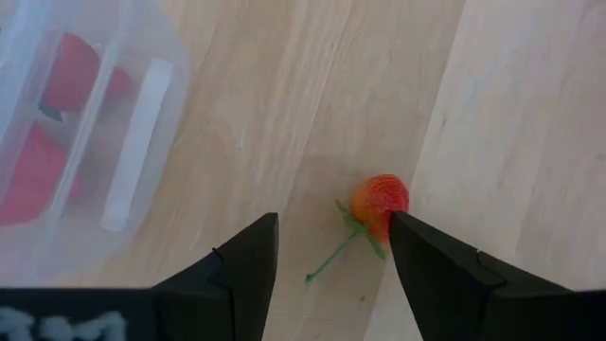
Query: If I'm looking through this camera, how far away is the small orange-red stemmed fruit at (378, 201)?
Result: Depth: 12.3 centimeters.
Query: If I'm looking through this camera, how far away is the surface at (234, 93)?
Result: Depth: 14.2 centimeters.
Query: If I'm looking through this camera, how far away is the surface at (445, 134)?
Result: Depth: 13.1 centimeters.
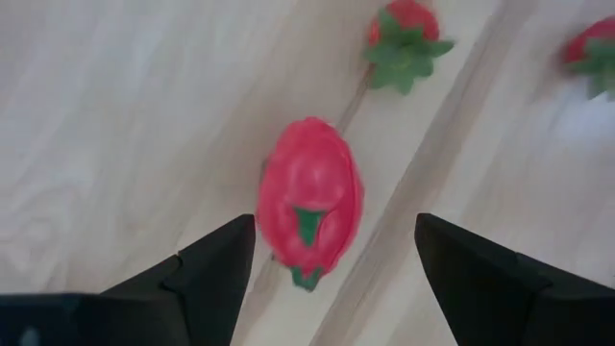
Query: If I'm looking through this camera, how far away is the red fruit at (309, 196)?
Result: Depth: 11.5 centimeters.
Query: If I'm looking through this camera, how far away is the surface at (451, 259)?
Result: Depth: 8.4 centimeters.
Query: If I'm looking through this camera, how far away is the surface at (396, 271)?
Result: Depth: 18.0 centimeters.
